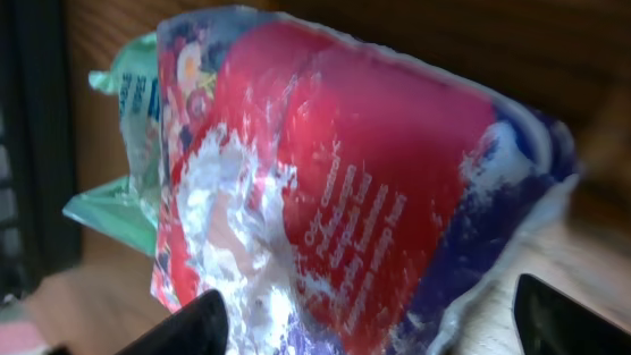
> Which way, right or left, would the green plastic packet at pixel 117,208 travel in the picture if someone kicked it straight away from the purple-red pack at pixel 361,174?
left
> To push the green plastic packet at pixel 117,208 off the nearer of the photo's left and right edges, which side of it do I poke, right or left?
right
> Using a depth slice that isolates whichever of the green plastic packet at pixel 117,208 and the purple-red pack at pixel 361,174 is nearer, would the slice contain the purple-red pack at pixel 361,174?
yes
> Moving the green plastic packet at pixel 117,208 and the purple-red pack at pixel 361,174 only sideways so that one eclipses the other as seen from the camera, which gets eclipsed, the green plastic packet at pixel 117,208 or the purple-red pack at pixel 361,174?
the green plastic packet
